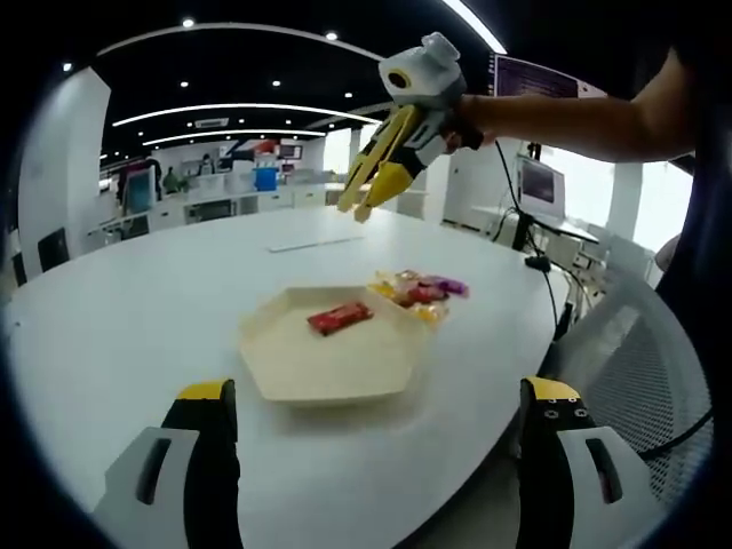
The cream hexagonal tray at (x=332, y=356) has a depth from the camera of 26 cm.
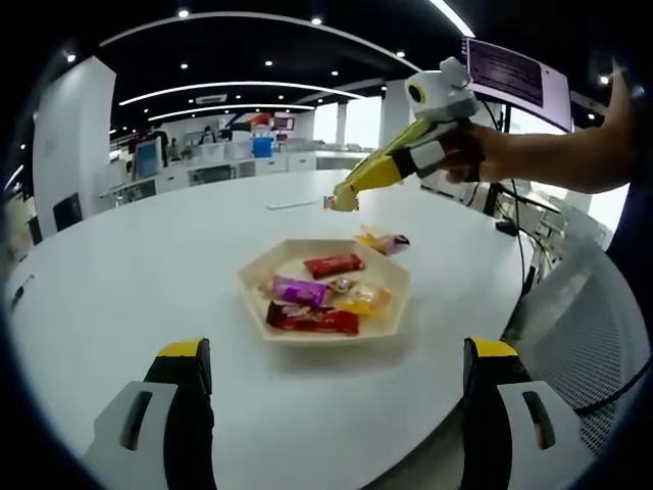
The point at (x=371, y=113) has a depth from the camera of 474 cm.
